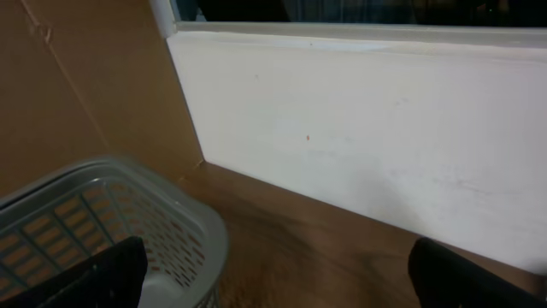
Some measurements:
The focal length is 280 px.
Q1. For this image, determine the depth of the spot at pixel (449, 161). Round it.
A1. Approx. 44 centimeters.

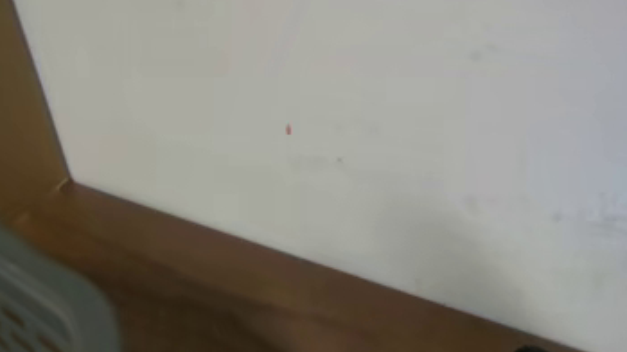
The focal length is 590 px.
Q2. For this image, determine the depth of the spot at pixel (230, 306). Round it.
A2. Approx. 62 centimeters.

